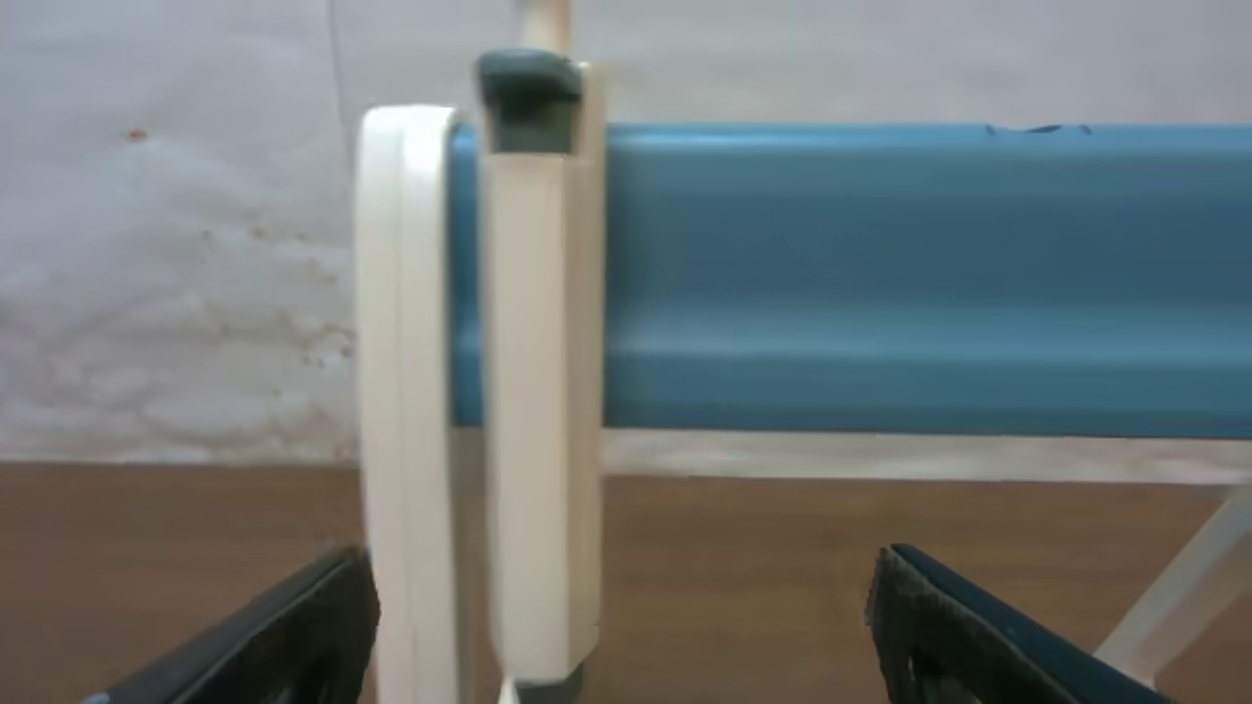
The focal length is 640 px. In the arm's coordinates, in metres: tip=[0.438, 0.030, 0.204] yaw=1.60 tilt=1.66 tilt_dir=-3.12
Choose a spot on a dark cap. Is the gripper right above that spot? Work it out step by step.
Dark cap: pixel (531, 106)
Where the gripper would land: below the image
Offset right in the image: about -0.018 m
Offset up in the image: about 0.049 m
Image right, in the arm's axes = (cos(yaw), sin(yaw)) = (cos(1.60), sin(1.60)) = (-0.029, 1.000)
Image up, in the arm's axes = (-sin(yaw), cos(yaw)) = (-1.000, -0.029)
Move = offset right * image right + offset up * image up = -0.018 * (-0.029, 1.000) + 0.049 * (-1.000, -0.029) = (-0.048, -0.019) m
Target = tip + move = (0.438, 0.030) + (-0.048, -0.019) = (0.390, 0.011) m
Distance to move = sqrt((-0.048)^2 + (-0.019)^2) = 0.052 m
Lined up (within 0.02 m)? 0.052 >= 0.02, so no
